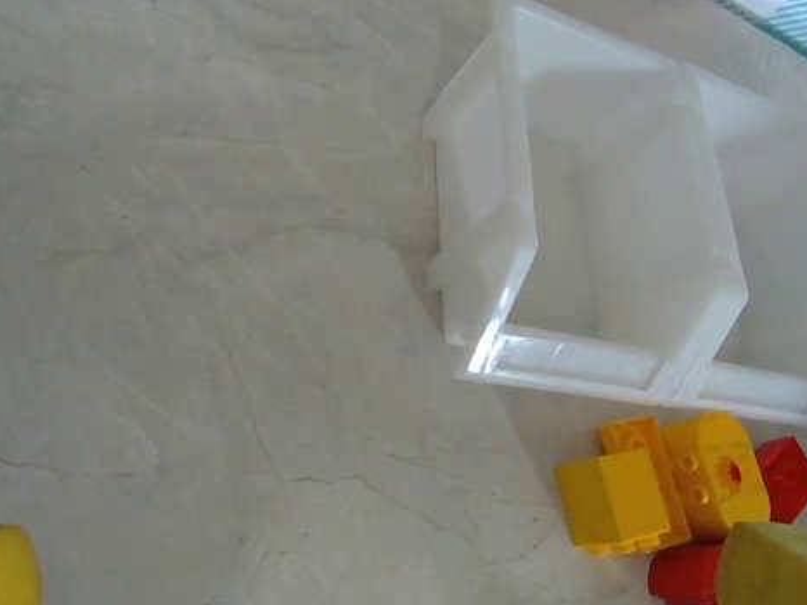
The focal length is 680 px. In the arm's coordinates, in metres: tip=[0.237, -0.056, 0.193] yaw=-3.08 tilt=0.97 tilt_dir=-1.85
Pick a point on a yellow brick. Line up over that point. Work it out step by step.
Yellow brick: at (610, 491)
Going straight down, the gripper lands at: (149, 598)
Gap right in the picture: about 0.189 m
Gap up in the picture: about 0.044 m
Picture right, in the arm's axes = (cos(yaw), sin(yaw)) = (cos(-3.08), sin(-3.08)) = (-0.998, -0.062)
Picture up, in the arm's axes = (-sin(yaw), cos(yaw)) = (0.062, -0.998)
Move = gap right * picture right + gap up * picture up = 0.189 * (-0.998, -0.062) + 0.044 * (0.062, -0.998) = (-0.186, -0.056) m
Goal = tip + move = (0.237, -0.056) + (-0.186, -0.056) = (0.051, -0.112) m
Length of the move = sqrt((-0.186)^2 + (-0.056)^2) = 0.194 m
Already lined up (within 0.02 m)? 0.194 >= 0.02, so no
